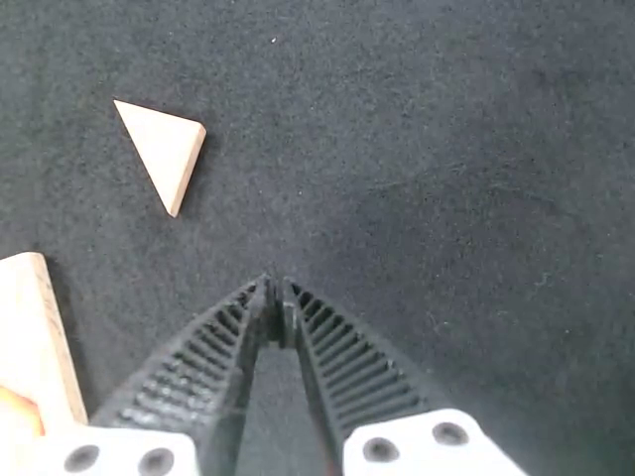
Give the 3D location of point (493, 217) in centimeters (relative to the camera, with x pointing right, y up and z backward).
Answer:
(5.9, 0.7, -15.9)

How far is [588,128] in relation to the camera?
160 millimetres

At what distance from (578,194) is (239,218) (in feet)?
0.40

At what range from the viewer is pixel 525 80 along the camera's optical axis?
6.43 inches

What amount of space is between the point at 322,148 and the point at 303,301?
6.7cm

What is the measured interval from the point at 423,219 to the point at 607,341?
0.07 m

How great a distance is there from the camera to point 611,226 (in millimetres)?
155

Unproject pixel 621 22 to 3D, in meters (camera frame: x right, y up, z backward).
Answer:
(0.108, 0.079, -0.163)

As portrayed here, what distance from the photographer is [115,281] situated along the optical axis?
6.54 inches

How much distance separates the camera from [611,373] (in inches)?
5.90

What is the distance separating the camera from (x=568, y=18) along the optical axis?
165 mm

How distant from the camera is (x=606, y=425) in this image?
148mm

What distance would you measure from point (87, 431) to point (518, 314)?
5.20 inches

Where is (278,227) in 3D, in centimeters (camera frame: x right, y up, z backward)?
(-1.8, 0.4, -16.4)

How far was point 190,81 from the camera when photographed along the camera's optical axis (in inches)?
6.85

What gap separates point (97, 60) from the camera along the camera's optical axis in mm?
178

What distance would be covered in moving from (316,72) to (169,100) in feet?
0.19

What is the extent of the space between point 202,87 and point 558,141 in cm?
13.3
